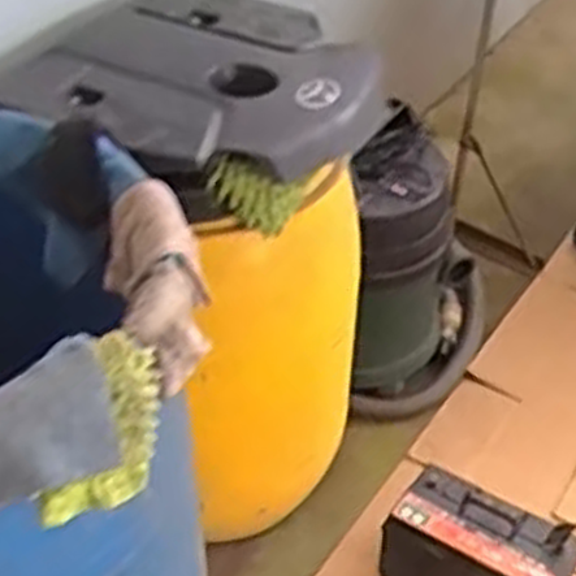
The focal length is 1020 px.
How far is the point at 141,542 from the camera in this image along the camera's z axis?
1100mm

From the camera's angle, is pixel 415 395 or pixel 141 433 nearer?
pixel 141 433

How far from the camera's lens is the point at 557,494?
193.9 centimetres

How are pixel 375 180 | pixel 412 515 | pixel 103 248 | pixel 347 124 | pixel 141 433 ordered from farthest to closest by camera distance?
1. pixel 375 180
2. pixel 412 515
3. pixel 347 124
4. pixel 103 248
5. pixel 141 433

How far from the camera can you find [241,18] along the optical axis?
1599mm

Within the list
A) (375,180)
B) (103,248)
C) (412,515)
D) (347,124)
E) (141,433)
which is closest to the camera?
(141,433)

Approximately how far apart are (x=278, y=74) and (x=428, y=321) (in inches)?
30.09

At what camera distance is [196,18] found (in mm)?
1614

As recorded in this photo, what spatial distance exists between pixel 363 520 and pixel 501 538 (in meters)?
0.294

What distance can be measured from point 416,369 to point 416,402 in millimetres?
69

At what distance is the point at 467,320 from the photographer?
7.245 feet

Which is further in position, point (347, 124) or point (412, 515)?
point (412, 515)

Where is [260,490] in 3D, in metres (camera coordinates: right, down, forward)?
(-0.046, 0.343, 1.690)

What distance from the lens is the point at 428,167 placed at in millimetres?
2013

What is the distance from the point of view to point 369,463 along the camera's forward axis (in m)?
1.980

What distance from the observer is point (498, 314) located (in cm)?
237.3

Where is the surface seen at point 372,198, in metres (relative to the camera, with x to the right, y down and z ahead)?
(0.153, -0.158, 1.863)

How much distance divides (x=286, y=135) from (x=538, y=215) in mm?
1365

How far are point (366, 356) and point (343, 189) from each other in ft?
1.859

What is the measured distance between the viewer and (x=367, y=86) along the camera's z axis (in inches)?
56.38

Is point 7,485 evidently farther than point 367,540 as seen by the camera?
No

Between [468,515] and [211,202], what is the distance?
28.80 inches

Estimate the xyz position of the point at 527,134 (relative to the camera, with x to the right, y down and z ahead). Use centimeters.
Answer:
(58.3, -36.7, 253.6)
